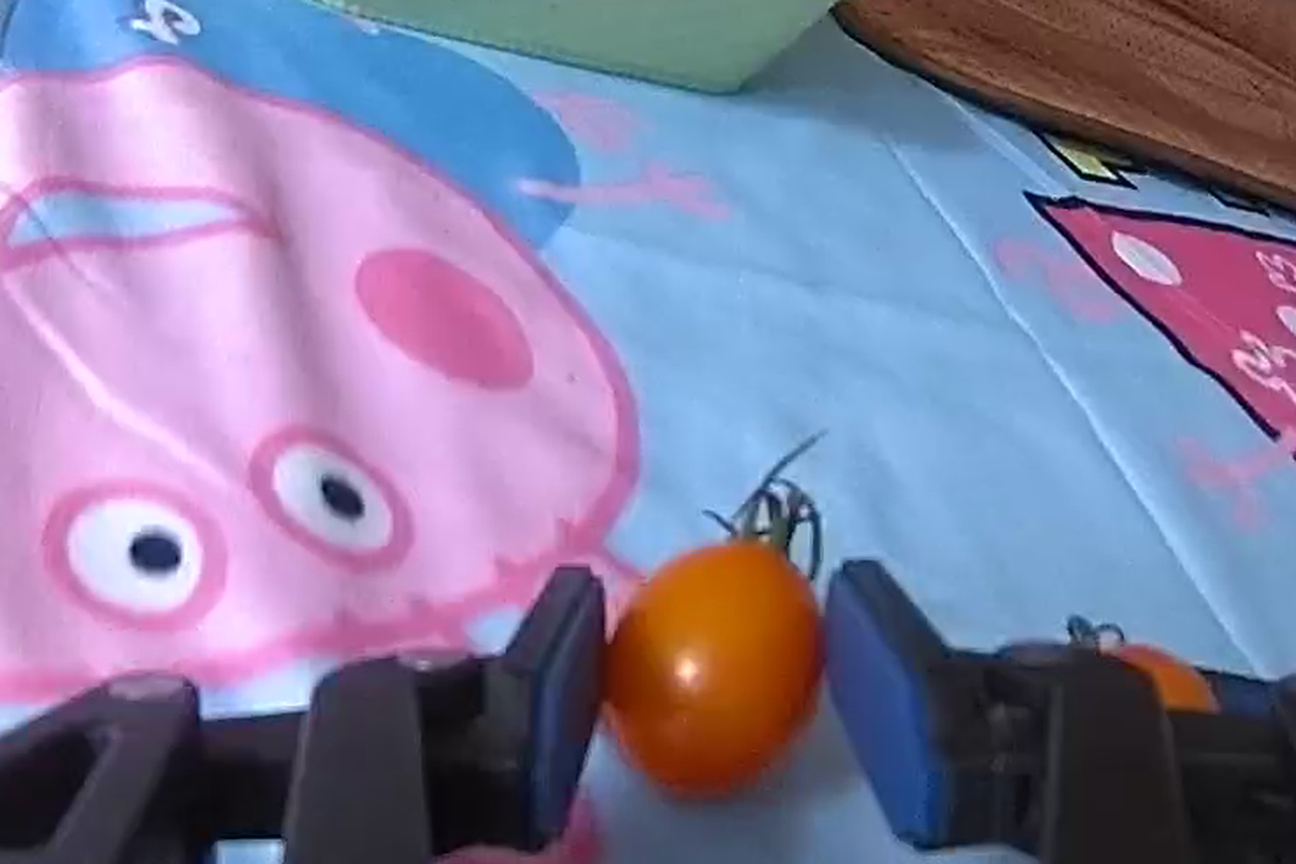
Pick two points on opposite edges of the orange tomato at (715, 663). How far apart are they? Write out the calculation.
Actual span ≈ 2.6 cm
Edge pixels: (640, 589), (791, 739)
Span in pixels = √((791 - 640)² + (739 - 589)²) = 213 px
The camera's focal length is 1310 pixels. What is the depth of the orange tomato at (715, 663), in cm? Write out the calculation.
Depth = focal length × actual span / span in pixels = 1310 × 2.6 / 213 = 16.0 cm
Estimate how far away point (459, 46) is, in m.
0.314
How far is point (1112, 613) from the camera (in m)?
0.239
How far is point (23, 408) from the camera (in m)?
0.165
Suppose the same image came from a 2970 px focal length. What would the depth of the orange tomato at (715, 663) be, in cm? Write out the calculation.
Depth = focal length × actual span / span in pixels = 2970 × 2.6 / 213 = 36.3 cm
